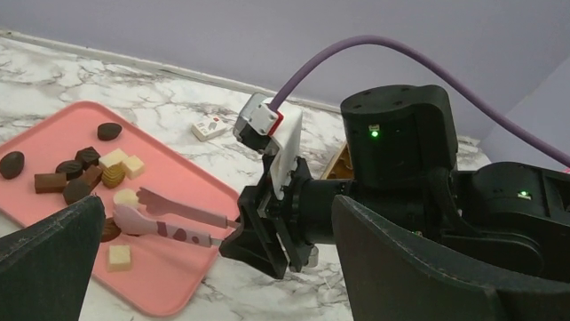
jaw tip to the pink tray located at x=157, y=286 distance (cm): 32.9
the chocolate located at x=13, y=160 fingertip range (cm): 41.1
